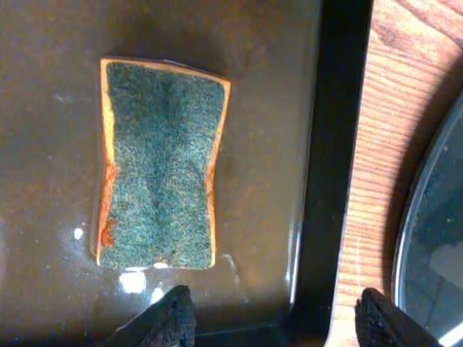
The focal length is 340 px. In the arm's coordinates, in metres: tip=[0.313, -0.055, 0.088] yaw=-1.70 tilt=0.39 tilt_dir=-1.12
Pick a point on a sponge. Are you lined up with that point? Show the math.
Sponge: pixel (164, 99)
Spot straight below the gripper: (215, 207)
Offset right in the image ≈ -0.024 m
Offset up in the image ≈ 0.057 m
Image right, in the arm's axes = (cos(yaw), sin(yaw)) = (cos(-1.70), sin(-1.70)) = (-0.129, -0.992)
Image up, in the arm's axes = (-sin(yaw), cos(yaw)) = (0.992, -0.129)
Move = offset right × image right + offset up × image up = -0.024 × (-0.129, -0.992) + 0.057 × (0.992, -0.129) = (0.060, 0.016) m
Target = tip + move = (0.313, -0.055) + (0.060, 0.016) = (0.373, -0.039) m
Distance to move = √(0.060² + 0.016²) = 0.062 m
Lined up (within 0.02 m)? 0.062 ≥ 0.02, so no
